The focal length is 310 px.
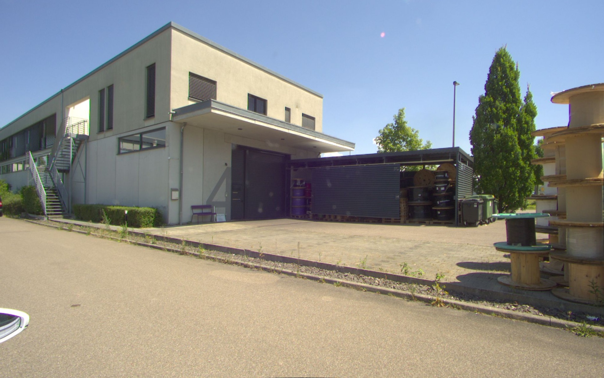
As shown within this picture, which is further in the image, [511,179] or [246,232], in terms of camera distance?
[511,179]

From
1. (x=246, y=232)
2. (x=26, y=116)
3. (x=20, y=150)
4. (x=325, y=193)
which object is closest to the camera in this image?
(x=246, y=232)

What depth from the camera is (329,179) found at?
18.6 meters

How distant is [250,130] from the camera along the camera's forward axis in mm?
16070

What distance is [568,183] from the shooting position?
4.99 meters

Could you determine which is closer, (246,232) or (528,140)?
(246,232)

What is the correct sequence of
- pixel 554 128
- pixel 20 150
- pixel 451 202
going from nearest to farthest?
pixel 554 128 → pixel 451 202 → pixel 20 150

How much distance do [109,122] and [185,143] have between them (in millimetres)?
7697

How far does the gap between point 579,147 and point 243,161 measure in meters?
16.0

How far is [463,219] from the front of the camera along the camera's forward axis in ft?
46.4

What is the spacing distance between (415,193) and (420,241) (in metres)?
6.58

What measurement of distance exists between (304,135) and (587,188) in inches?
562

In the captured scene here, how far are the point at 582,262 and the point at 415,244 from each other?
5.19 metres

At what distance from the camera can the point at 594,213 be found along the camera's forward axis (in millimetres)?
4180

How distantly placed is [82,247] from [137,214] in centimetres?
423

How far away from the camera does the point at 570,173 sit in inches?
175

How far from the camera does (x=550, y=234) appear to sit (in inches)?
220

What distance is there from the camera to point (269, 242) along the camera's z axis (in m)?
9.54

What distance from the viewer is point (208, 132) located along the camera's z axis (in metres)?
16.1

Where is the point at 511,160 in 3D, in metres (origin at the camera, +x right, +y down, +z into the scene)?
(11.09, -1.76, 16.37)

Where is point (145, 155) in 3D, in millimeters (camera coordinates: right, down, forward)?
(-8116, -1976, 15982)

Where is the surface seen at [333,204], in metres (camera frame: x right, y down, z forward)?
(1.84, 0.55, 18.36)

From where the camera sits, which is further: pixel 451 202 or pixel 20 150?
pixel 20 150
